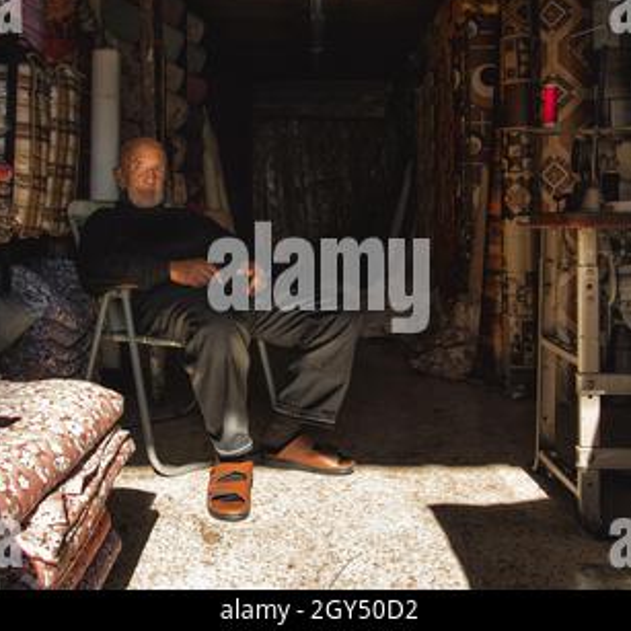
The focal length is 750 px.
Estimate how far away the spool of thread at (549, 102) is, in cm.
298.4
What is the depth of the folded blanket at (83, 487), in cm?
167.9
